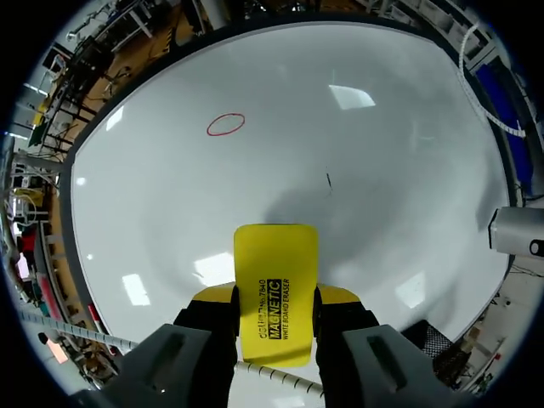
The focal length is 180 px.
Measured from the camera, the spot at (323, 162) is 14.9 centimetres away.
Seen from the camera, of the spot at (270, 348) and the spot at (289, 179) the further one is the spot at (289, 179).
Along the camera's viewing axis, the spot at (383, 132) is 14.6 centimetres out.
